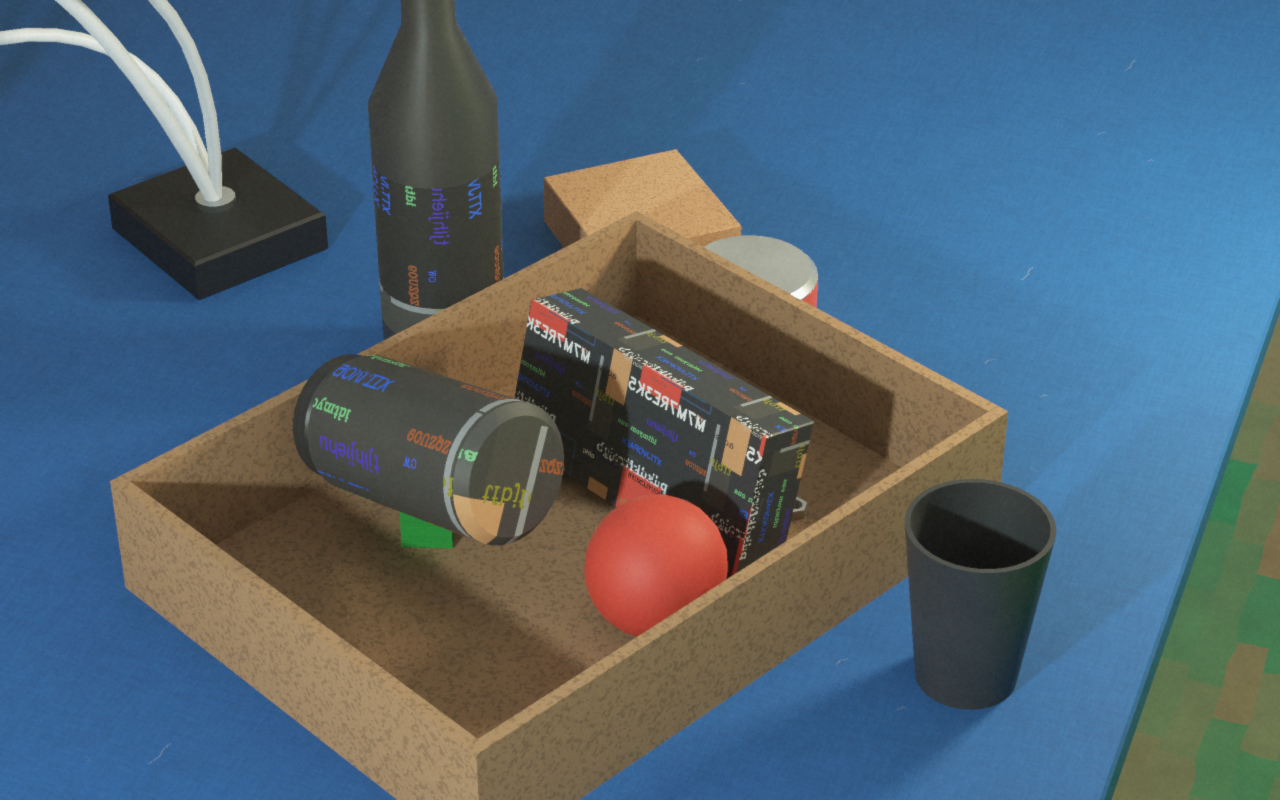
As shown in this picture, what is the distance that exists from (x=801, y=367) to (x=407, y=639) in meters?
0.312

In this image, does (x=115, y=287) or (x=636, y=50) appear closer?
(x=115, y=287)

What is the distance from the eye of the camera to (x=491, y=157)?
5.137 ft

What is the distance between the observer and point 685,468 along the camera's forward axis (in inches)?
58.49

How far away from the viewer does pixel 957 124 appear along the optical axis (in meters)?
1.914

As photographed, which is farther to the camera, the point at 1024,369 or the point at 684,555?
the point at 1024,369

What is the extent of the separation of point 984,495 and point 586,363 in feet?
0.833

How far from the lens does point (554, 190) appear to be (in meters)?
1.771

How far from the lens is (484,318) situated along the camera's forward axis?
1.603m

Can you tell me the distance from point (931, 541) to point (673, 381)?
17.5 centimetres

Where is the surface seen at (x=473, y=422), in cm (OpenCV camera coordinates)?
(-8.7, 1.2, 140.0)

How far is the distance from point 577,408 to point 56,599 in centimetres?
31.2

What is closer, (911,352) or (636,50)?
(911,352)

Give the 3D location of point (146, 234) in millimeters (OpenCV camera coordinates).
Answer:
(-325, -109, 1752)

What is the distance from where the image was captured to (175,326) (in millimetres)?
1703

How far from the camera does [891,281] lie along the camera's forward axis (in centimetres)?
174.7

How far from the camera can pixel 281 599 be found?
1368 mm

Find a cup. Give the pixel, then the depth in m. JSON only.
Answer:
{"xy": [974, 604], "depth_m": 1.357}
